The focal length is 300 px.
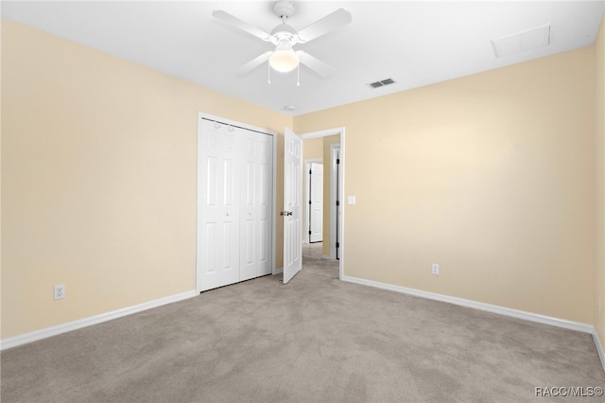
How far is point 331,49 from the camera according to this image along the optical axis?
2.71 meters

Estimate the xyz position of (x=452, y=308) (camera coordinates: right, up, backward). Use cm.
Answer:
(159, -114, -317)

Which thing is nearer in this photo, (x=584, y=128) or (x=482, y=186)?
(x=584, y=128)

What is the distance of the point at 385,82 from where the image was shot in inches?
138

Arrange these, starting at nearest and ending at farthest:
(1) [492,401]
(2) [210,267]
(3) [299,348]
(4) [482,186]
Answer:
1. (1) [492,401]
2. (3) [299,348]
3. (4) [482,186]
4. (2) [210,267]

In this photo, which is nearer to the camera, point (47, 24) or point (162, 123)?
point (47, 24)

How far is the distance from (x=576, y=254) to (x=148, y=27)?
4.15 meters

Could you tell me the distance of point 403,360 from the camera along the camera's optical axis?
6.91 ft

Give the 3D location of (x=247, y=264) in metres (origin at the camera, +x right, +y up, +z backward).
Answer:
(-0.78, -0.89, -4.21)

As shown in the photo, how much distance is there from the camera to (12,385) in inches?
71.0

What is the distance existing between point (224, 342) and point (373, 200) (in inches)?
101

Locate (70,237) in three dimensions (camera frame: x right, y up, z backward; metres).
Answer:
(-2.02, -0.32, -2.60)

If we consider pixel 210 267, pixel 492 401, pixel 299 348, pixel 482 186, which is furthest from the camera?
pixel 210 267

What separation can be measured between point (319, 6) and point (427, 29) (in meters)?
0.94

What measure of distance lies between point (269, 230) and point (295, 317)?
1867 millimetres

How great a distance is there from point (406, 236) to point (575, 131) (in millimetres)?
1893

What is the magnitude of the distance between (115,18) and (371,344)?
10.5 feet

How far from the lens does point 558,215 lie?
275 centimetres

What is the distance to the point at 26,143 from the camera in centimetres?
237

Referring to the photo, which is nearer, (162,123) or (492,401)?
(492,401)

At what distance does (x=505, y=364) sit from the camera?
2068mm

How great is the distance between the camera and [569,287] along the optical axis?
8.86 ft

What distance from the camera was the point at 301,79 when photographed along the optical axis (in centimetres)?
341
